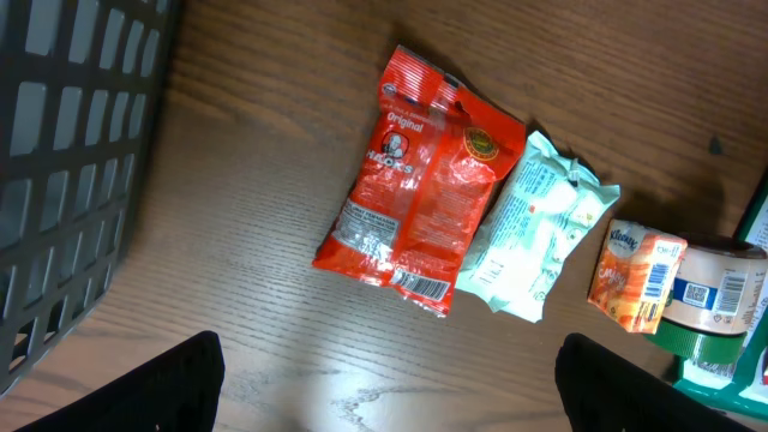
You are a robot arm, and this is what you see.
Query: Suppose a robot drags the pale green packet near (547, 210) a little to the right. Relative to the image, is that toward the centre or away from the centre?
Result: away from the centre
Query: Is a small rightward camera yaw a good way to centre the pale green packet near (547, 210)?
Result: yes
